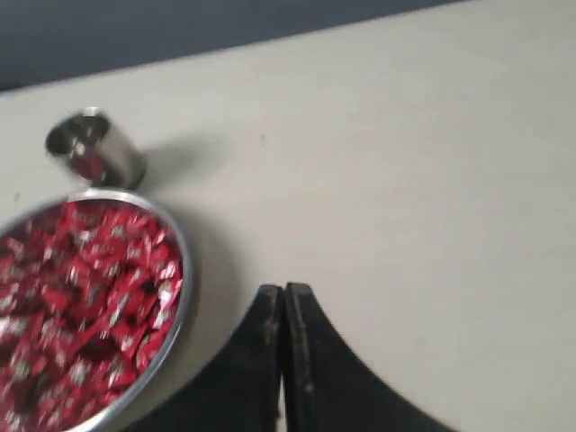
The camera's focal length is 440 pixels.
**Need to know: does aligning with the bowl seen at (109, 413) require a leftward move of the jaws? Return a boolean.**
true

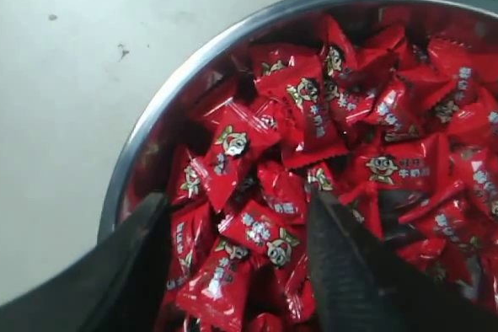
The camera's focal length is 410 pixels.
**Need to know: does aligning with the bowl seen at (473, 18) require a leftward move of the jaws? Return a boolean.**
false

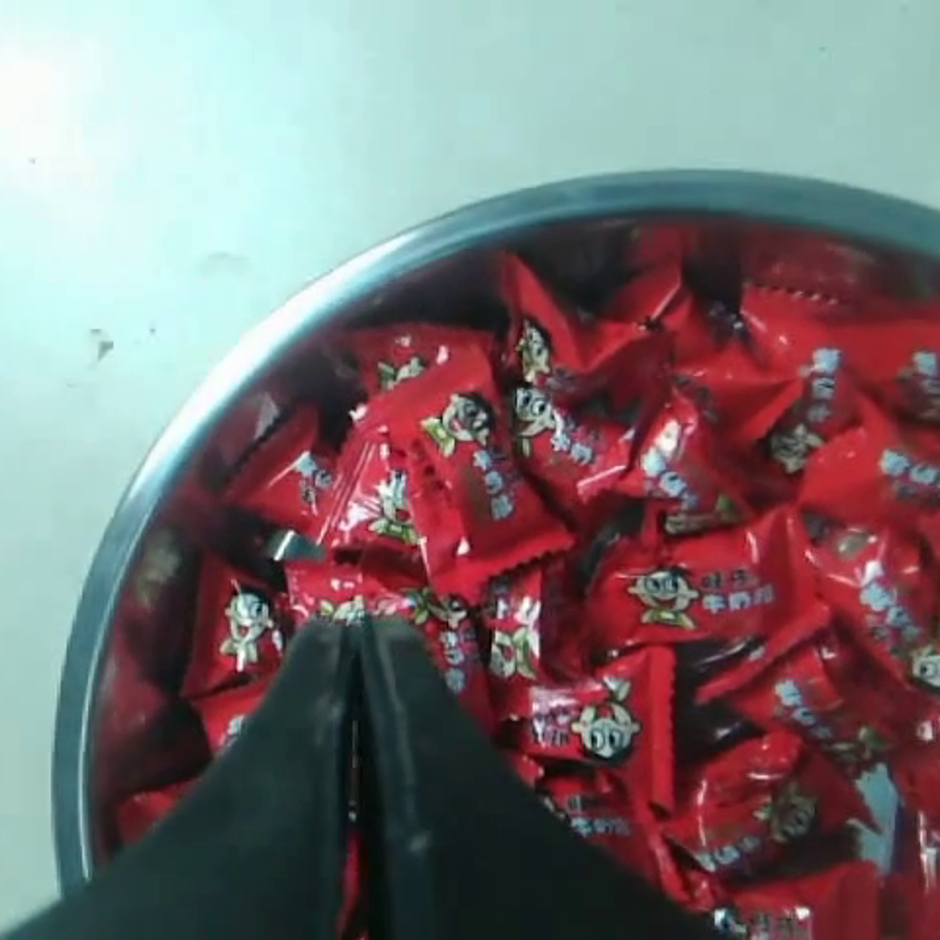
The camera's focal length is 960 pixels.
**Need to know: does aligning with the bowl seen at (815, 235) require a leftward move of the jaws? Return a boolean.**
false

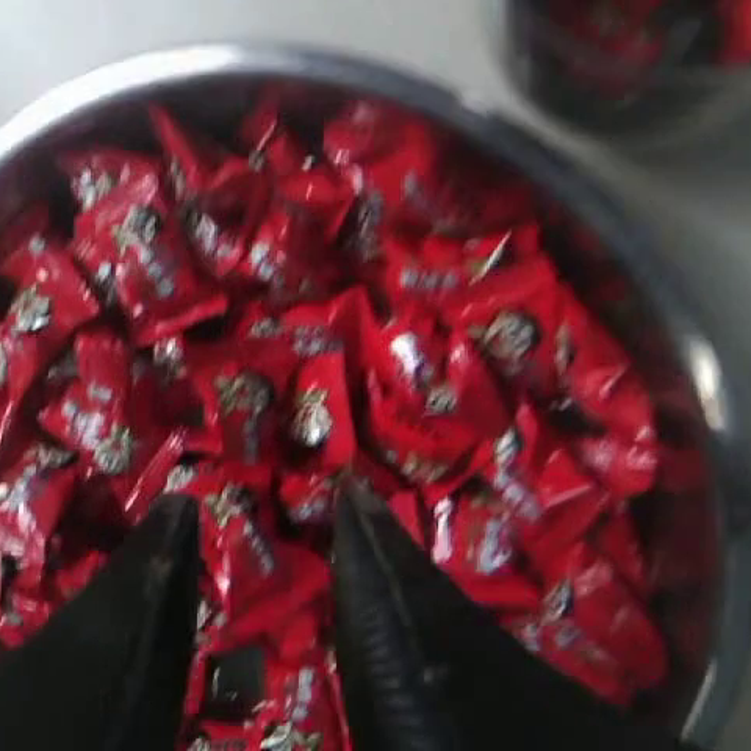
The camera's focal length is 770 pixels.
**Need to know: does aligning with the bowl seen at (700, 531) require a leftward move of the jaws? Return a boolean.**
false

